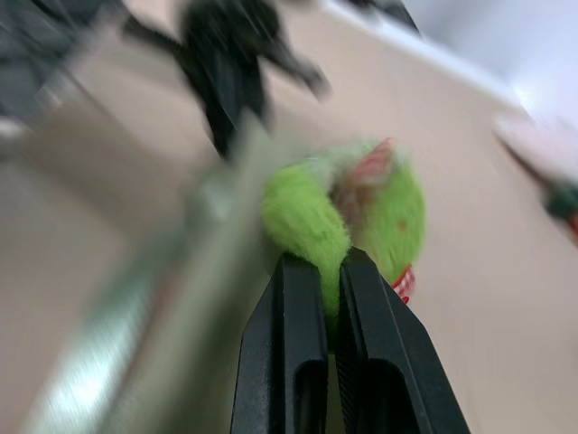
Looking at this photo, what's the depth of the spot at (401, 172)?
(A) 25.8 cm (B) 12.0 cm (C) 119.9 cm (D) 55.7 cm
B
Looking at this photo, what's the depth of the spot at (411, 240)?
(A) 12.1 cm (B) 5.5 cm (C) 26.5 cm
A
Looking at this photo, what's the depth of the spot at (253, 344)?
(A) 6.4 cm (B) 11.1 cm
A
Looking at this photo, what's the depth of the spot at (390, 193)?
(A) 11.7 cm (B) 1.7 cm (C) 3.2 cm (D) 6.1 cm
A
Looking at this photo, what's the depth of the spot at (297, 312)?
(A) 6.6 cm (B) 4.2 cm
A
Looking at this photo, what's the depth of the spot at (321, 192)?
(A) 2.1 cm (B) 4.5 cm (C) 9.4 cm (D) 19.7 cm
C
